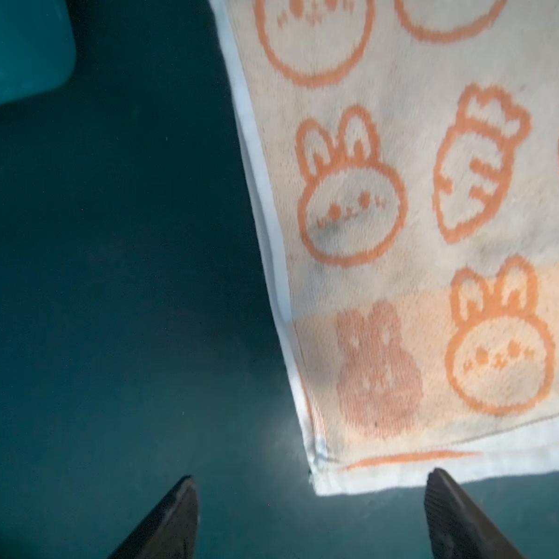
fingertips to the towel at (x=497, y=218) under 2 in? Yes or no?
no
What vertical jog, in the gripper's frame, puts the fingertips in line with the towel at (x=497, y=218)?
2.2 in up
